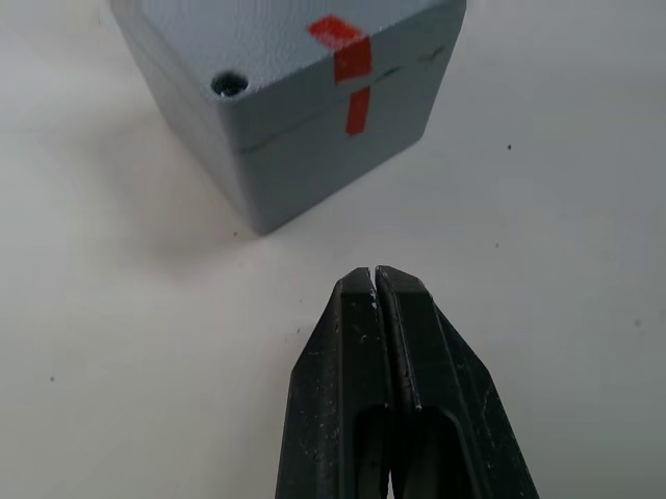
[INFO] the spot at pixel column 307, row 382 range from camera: 6.3 centimeters
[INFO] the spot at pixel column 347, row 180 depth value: 14.0 centimeters
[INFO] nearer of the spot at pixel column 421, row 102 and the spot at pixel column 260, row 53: The spot at pixel column 260, row 53
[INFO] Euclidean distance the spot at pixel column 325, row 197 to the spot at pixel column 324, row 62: 5.3 centimeters
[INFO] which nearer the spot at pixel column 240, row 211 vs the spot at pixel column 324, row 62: The spot at pixel column 324, row 62
